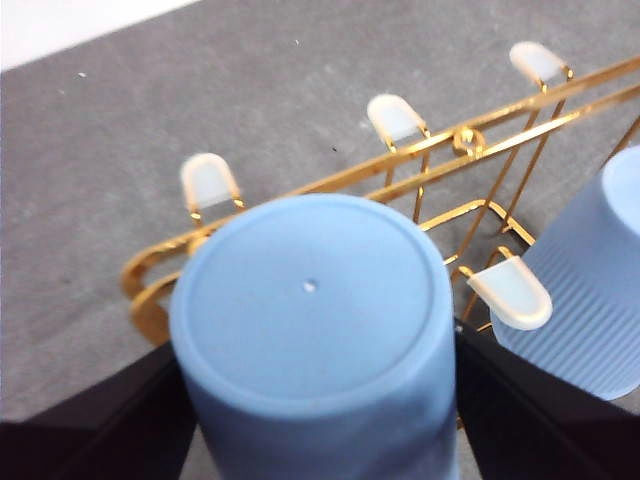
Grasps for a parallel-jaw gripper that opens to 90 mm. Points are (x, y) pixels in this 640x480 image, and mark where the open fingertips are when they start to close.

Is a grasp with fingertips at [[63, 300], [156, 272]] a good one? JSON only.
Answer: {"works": false, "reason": "misses"}

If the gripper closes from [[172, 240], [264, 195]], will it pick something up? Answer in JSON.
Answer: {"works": true}

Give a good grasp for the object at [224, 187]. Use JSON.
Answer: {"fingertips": [[177, 234], [267, 205]]}

